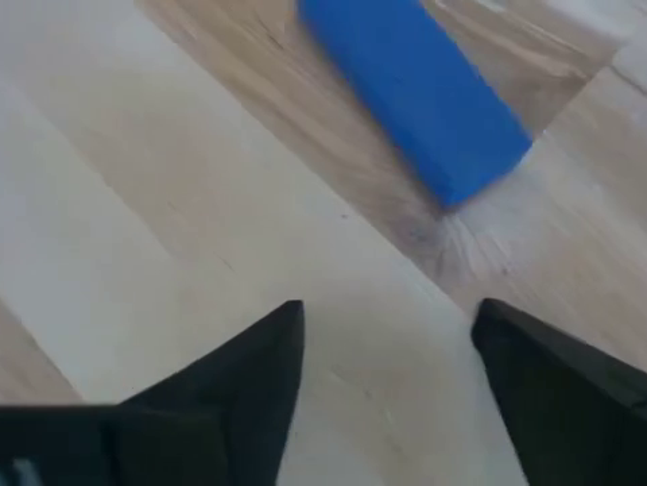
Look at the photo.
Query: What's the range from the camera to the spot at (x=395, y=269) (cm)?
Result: About 9.4 centimetres from the camera.
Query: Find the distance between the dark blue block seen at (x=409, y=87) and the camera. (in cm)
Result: 9.9 centimetres from the camera.
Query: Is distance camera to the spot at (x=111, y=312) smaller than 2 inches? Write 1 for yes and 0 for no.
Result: 0
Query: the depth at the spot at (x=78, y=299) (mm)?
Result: 102 millimetres, roughly.
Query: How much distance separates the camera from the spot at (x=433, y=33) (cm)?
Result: 10.1 centimetres, roughly.
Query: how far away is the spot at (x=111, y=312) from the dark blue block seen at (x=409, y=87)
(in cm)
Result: They're about 8.4 centimetres apart.
